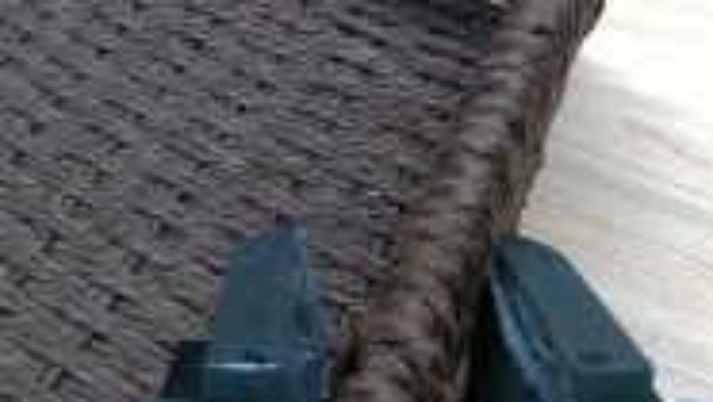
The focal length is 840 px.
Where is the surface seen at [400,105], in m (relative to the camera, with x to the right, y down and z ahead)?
(0.012, -0.027, 0.243)

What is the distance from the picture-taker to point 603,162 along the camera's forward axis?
0.245 metres

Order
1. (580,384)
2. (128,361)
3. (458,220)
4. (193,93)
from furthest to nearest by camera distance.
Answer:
(193,93) → (128,361) → (458,220) → (580,384)

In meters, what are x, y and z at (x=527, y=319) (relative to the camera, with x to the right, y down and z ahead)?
(0.018, 0.012, 0.087)

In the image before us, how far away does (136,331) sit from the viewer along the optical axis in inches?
7.94

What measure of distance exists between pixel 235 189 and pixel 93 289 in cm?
4.6

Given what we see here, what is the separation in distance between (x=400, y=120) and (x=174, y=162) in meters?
0.065

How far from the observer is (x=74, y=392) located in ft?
0.631

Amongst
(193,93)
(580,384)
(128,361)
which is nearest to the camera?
(580,384)

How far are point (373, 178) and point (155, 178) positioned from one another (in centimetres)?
6.0

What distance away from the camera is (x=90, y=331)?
0.662 feet

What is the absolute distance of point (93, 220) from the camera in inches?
8.69

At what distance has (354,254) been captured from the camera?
0.214m

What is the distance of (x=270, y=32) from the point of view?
0.259m

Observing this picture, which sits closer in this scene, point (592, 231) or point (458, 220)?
point (458, 220)

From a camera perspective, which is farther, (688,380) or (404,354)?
(688,380)

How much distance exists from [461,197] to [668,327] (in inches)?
5.26

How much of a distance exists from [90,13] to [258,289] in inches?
7.86

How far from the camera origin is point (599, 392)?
74 millimetres

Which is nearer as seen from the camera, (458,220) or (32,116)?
(458,220)

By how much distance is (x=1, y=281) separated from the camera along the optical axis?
0.689 feet

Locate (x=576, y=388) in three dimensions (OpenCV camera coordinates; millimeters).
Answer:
(20, 17, 74)
